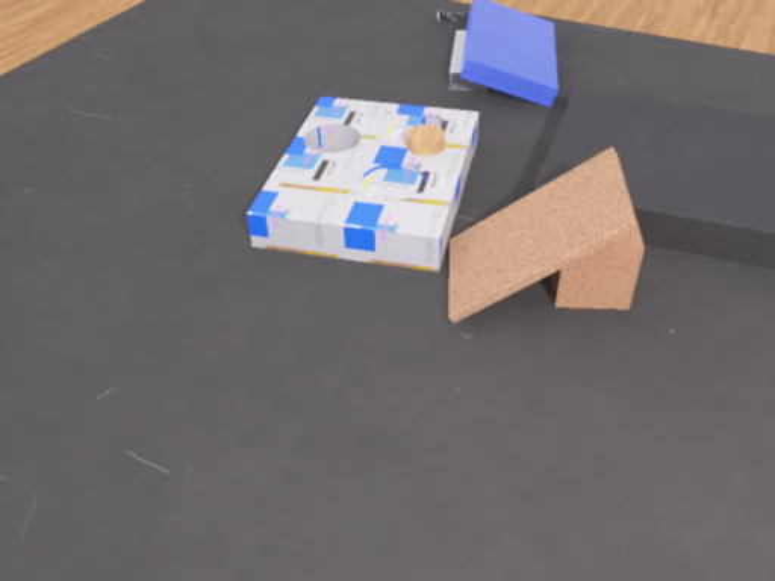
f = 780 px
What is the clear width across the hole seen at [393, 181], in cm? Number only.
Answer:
4.5
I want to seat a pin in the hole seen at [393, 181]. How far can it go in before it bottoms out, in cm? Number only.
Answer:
0.3
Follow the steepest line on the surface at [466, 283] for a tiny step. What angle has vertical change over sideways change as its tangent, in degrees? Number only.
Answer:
38
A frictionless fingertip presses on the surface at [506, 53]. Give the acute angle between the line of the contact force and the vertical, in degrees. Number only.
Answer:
17
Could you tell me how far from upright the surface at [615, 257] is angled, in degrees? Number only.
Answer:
0
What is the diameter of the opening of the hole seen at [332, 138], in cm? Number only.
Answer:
4.3
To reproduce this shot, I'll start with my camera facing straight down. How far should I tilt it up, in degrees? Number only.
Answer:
49
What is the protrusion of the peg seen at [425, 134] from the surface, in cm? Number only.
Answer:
1.0
